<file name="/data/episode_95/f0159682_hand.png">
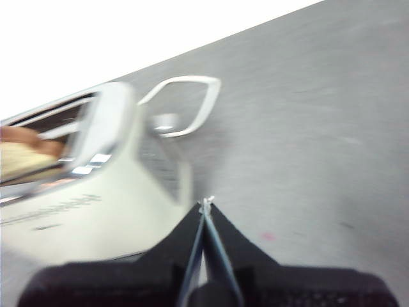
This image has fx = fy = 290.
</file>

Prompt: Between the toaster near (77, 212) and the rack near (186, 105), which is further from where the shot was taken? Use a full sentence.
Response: Out of the rack near (186, 105) and the toaster near (77, 212), the one further from the camera is the rack.

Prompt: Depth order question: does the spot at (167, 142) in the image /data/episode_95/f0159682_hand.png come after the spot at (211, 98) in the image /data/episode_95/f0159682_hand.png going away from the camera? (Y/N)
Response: N

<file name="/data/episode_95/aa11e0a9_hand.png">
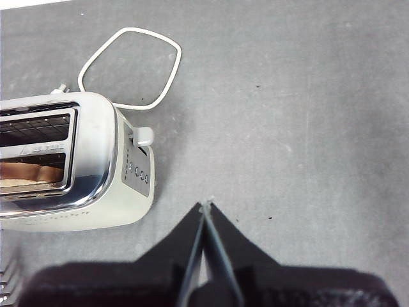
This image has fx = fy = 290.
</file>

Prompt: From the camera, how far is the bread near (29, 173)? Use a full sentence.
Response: From where the picture was taken, the bread near (29, 173) is about 12.1 inches away.

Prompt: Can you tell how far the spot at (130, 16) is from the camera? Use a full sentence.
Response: The camera is separated from the spot at (130, 16) by 25.4 inches.

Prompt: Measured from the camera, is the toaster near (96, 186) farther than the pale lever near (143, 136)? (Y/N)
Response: N

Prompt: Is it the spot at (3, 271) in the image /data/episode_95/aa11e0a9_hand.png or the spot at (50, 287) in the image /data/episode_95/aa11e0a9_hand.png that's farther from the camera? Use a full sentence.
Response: Given the spot at (3, 271) in the image /data/episode_95/aa11e0a9_hand.png and the spot at (50, 287) in the image /data/episode_95/aa11e0a9_hand.png, the farther one from the lens is the spot at (3, 271) in the image /data/episode_95/aa11e0a9_hand.png.

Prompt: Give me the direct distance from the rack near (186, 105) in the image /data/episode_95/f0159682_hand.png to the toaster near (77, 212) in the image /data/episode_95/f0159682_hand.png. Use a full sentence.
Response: distance from the rack near (186, 105) in the image /data/episode_95/f0159682_hand.png to the toaster near (77, 212) in the image /data/episode_95/f0159682_hand.png is roughly 13.3 inches

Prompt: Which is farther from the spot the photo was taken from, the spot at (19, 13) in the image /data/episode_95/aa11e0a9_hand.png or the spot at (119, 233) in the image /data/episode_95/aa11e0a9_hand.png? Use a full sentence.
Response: In terms of distance to the camera, between the spot at (19, 13) in the image /data/episode_95/aa11e0a9_hand.png and the spot at (119, 233) in the image /data/episode_95/aa11e0a9_hand.png the larger belongs to the spot at (19, 13) in the image /data/episode_95/aa11e0a9_hand.png.

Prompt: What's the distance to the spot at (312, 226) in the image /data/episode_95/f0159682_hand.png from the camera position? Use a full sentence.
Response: In camera coordinates, the spot at (312, 226) in the image /data/episode_95/f0159682_hand.png has a depth of 13.2 inches.

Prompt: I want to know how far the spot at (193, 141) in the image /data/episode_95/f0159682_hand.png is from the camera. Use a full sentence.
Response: The estimated depth of the spot at (193, 141) in the image /data/episode_95/f0159682_hand.png from the camera is 19.9 inches.

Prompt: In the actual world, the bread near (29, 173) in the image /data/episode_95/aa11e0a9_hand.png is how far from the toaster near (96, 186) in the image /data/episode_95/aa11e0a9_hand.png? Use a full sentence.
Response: The estimated distance from the toaster near (96, 186) in the image /data/episode_95/aa11e0a9_hand.png to the bread near (29, 173) in the image /data/episode_95/aa11e0a9_hand.png is 2.7 inches.

